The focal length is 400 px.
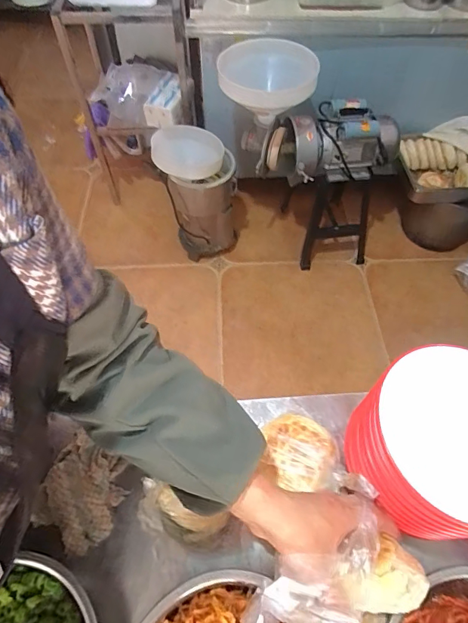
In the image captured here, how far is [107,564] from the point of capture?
0.504 m

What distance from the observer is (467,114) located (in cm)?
158.6

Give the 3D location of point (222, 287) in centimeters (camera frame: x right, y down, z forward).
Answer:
(-4.5, -11.0, 166.1)

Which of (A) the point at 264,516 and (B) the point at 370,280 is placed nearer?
(A) the point at 264,516

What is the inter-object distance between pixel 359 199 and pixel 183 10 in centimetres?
108.2

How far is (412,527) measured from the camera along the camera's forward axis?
1.413ft

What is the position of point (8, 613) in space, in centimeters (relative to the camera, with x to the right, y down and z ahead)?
(-22.0, 29.2, 44.4)

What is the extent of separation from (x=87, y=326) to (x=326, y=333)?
4.231 feet

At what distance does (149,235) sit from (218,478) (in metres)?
1.608

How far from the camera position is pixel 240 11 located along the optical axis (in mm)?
1198

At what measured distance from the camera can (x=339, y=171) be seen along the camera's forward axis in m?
1.344

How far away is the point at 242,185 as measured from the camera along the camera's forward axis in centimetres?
187.6

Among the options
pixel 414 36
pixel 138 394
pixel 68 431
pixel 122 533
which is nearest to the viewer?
pixel 138 394

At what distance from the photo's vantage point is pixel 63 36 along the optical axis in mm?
1163

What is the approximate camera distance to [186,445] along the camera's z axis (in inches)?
14.64

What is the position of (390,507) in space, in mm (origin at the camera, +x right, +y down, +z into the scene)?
(161, 196, 425)

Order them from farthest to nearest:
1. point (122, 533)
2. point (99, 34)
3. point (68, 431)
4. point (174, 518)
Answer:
point (99, 34)
point (68, 431)
point (122, 533)
point (174, 518)

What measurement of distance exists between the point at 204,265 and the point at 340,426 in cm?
120.0

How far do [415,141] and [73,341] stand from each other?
5.296ft

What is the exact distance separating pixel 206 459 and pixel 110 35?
1692 millimetres

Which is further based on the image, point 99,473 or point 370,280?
point 370,280

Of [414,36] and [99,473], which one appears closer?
[99,473]

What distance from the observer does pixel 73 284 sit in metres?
0.317
